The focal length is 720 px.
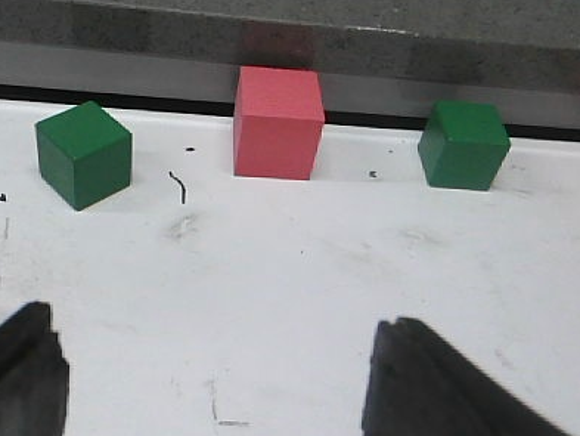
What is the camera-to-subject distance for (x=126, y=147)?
493 mm

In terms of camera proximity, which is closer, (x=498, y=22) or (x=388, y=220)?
(x=388, y=220)

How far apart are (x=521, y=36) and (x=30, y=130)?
38.7cm

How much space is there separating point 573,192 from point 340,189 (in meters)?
0.19

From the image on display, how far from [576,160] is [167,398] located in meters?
0.41

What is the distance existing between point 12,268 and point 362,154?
28.7 cm

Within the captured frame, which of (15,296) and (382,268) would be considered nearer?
(15,296)

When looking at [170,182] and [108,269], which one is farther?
[170,182]

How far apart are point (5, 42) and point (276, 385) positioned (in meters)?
0.33

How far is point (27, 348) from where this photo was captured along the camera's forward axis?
9.7 centimetres

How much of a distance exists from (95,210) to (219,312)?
0.12 meters

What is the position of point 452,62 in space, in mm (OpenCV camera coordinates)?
(126, -121, 575)

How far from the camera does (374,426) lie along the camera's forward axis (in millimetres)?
119

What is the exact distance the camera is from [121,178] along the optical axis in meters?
0.51

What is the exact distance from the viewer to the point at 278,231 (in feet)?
1.70

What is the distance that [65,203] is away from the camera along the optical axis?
50.1cm

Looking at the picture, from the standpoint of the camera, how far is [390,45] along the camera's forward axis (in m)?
0.56

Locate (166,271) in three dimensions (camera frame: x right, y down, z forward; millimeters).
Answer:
(-82, 35, 475)

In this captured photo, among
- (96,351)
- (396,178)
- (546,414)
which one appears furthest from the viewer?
(396,178)

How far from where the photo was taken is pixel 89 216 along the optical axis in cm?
49.6

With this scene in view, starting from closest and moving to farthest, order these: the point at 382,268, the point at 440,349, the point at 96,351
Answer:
the point at 440,349 → the point at 96,351 → the point at 382,268

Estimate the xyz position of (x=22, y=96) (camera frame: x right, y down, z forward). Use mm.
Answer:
(-218, -99, 575)

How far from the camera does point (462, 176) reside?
1.879ft
